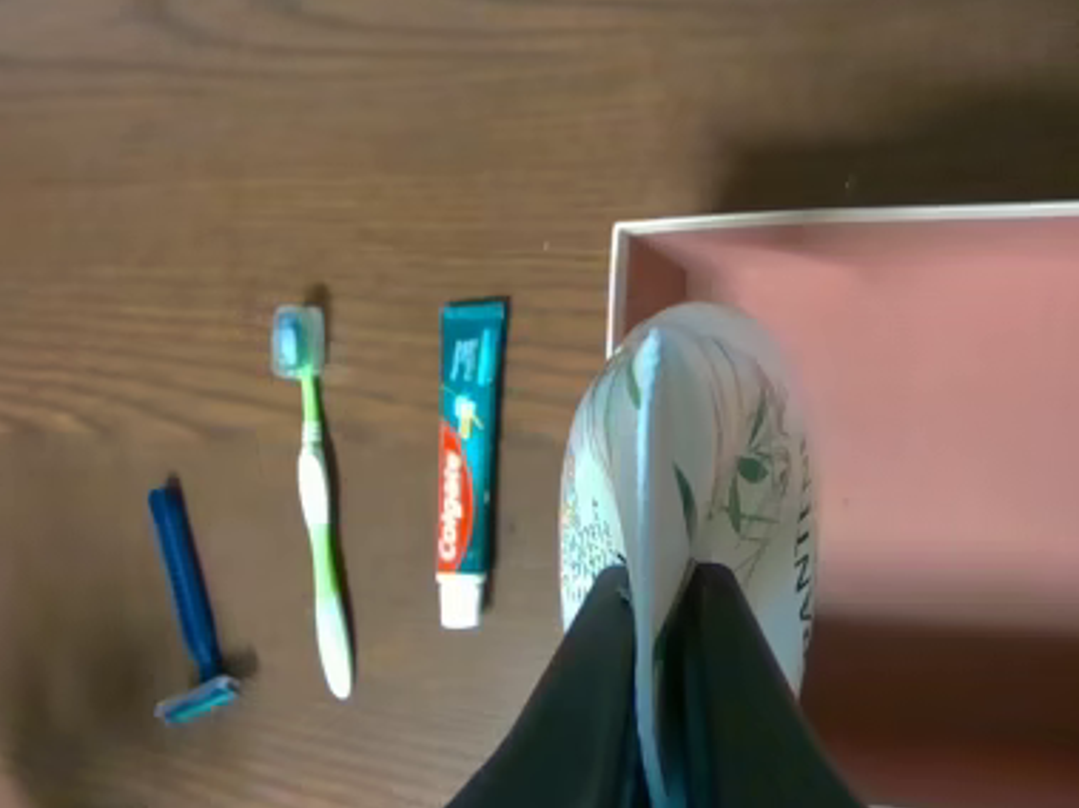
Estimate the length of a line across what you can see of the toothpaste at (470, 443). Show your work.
Physical size: about 14.6 cm
Opposite edges: (465, 627), (474, 303)
Apparent size = sqrt((474 - 465)^2 + (627 - 303)^2) = 324 px
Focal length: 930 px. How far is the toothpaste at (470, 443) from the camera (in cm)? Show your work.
Distance from the camera = focal length * physical size / apparent size = 930 * 14.6 / 324 = 41.9 cm
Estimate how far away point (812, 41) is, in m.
0.41
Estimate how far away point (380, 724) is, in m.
0.43
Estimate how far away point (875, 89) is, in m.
0.40
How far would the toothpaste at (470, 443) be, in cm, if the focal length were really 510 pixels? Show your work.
Distance from the camera = focal length * physical size / apparent size = 510 * 14.6 / 324 = 23.0 cm
